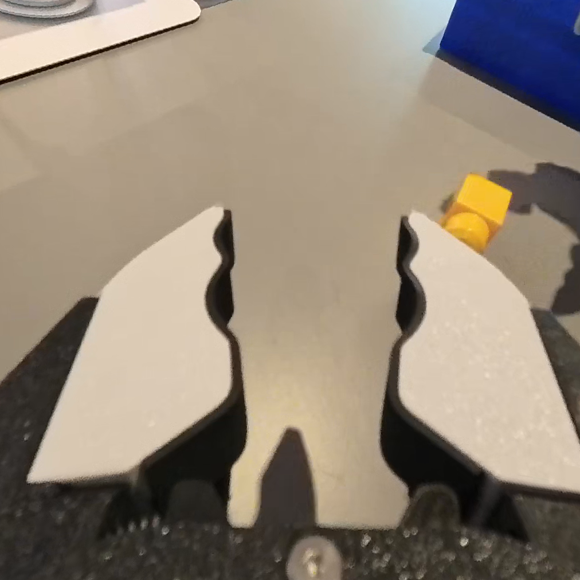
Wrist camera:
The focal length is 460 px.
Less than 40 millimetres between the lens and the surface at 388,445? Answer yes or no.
No.
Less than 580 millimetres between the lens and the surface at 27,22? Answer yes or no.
Yes.
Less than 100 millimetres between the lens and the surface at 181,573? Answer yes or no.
Yes.
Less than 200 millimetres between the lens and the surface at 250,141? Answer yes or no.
No.
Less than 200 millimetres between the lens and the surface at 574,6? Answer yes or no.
No.
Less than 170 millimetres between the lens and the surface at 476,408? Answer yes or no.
Yes.
